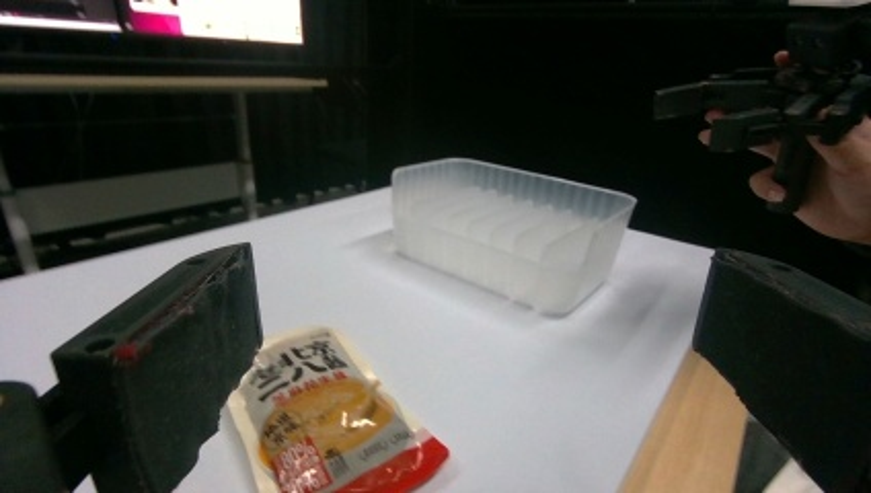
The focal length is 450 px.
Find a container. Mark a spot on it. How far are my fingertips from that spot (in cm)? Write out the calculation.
Where the fingertips would meet: pixel (473, 276), depth ≈ 11.4 cm
Container: pixel (518, 231), depth ≈ 43.0 cm
Forward = object depth - fingertip depth = 43.0 - 11.4 = 31.6 cm
Right of the fingertips ≈ 7.0 cm
Down from the fingertips ≈ -2.3 cm
Straight-line distance = √(forward² + right² + down²) = √(31.6² + 7.0² + (-2.3)²) = 32.4 cm
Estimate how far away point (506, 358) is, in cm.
34.2
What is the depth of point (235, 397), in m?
0.274
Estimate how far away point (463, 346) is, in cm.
35.3
